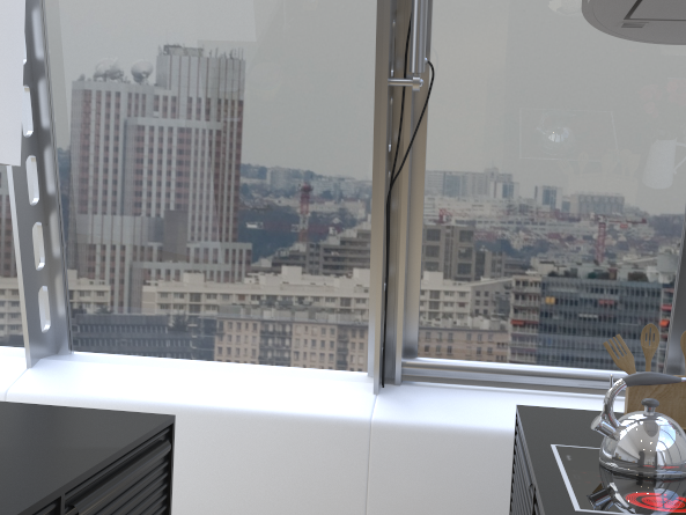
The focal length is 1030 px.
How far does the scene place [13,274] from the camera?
15.3 feet

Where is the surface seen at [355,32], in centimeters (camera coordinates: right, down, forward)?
(5, -89, 413)

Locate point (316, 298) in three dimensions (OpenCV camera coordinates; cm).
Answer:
(-12, 18, 451)

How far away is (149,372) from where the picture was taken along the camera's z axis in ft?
14.6

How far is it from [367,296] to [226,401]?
77 centimetres

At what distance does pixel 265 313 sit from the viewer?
456cm

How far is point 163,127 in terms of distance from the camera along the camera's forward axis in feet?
14.3

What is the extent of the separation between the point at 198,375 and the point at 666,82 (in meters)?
2.26

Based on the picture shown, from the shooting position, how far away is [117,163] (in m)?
4.44

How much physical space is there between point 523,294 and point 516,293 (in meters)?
0.03

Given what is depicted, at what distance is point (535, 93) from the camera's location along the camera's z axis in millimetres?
4110

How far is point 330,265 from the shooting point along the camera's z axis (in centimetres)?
445

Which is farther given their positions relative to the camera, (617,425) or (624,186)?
(624,186)

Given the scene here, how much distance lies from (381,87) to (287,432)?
144cm

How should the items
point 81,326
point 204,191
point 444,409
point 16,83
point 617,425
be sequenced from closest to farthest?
point 617,425 < point 16,83 < point 444,409 < point 204,191 < point 81,326

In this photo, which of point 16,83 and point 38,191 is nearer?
point 16,83

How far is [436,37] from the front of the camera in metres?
4.10

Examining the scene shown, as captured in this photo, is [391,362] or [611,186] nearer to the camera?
[611,186]

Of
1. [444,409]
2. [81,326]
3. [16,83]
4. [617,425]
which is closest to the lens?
[617,425]

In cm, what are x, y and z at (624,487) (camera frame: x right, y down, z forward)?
(62, 51, 226)

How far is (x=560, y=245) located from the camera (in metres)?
4.28

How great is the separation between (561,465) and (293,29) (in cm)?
234

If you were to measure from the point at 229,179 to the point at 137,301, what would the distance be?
73 cm
